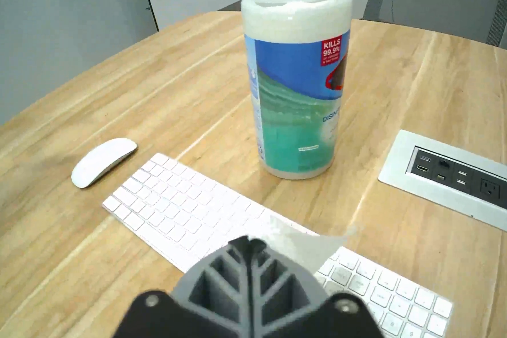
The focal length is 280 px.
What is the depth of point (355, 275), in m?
0.27
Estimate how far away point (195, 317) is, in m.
0.07
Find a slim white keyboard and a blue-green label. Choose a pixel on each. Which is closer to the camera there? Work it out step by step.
Slim white keyboard: pixel (181, 212), depth ≈ 34.5 cm
Blue-green label: pixel (295, 80), depth ≈ 26.0 cm
Comparison: 26.0 < 34.5
Closer to the camera: blue-green label
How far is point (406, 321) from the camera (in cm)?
23.0
